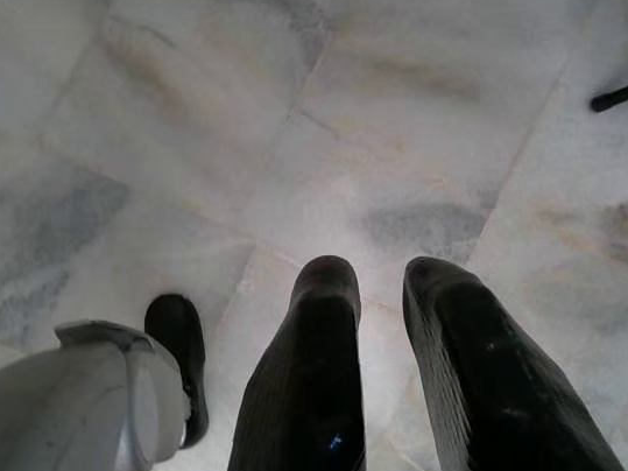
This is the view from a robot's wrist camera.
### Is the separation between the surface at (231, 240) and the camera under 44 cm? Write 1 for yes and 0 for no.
0

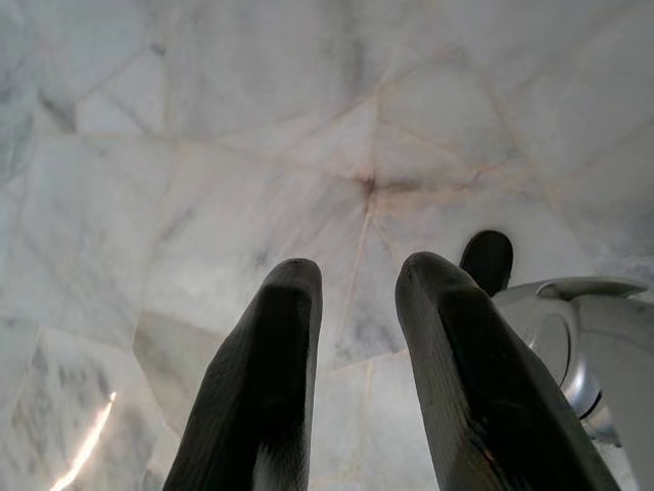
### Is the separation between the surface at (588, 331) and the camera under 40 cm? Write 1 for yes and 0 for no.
1

